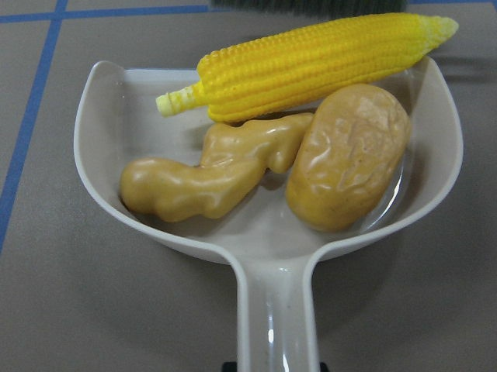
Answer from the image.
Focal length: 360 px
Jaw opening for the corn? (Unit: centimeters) 4.6
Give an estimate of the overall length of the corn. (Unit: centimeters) 20.8
